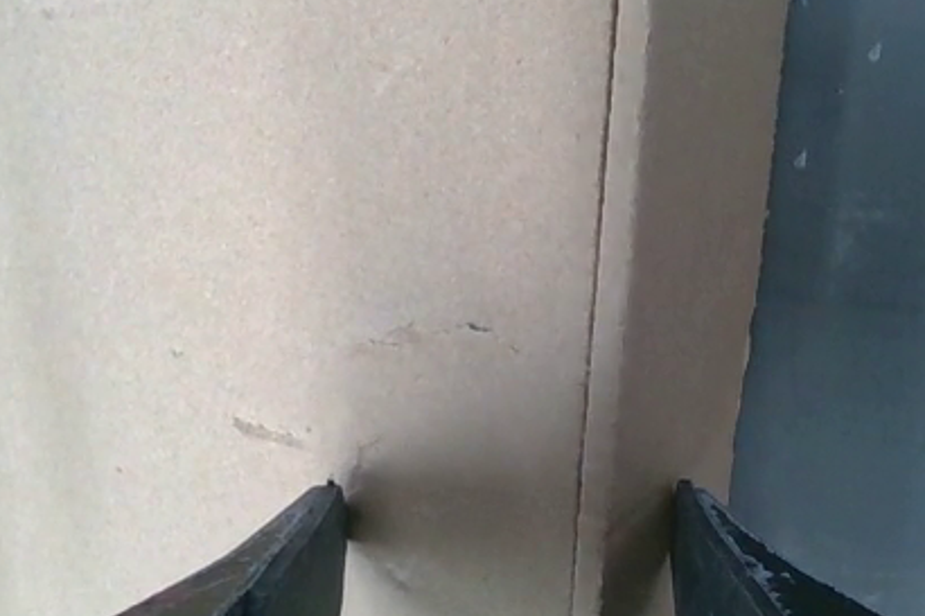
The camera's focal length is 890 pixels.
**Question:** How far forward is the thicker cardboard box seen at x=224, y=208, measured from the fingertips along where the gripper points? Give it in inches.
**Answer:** Along the tool axis, the thicker cardboard box sits beyond the tool tip by 1.4 inches.

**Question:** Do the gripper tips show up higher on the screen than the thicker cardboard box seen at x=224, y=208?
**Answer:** No.

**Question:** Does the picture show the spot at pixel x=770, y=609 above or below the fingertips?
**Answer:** The spot at pixel x=770, y=609 appears below the fingertips in the picture.

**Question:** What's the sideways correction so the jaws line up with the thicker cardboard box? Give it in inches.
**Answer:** Taken left-right from the claw, the thicker cardboard box is located 1.9 inches left.

